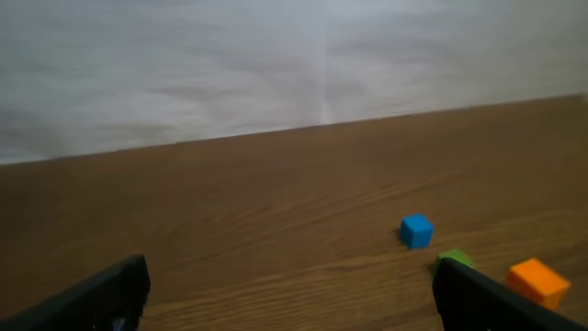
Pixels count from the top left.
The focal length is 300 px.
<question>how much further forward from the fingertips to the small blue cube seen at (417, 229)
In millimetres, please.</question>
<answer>About 206 millimeters.</answer>
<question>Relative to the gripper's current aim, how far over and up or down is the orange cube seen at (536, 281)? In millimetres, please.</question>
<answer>201 millimeters right and 123 millimeters down should do it.</answer>
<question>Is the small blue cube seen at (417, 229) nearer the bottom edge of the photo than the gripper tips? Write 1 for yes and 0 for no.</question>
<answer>0.</answer>
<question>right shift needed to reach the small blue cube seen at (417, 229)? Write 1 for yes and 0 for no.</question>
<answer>1</answer>
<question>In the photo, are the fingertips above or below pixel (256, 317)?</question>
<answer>The fingertips appear above pixel (256, 317) in the photo.</answer>
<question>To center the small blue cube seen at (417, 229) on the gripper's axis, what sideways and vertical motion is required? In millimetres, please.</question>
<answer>To line the gripper up with the small blue cube seen at (417, 229) in its own frame, it should move 134 millimeters right and 139 millimeters down.</answer>
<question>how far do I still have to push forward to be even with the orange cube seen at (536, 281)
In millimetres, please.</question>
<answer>121 millimeters from the fingertips.</answer>
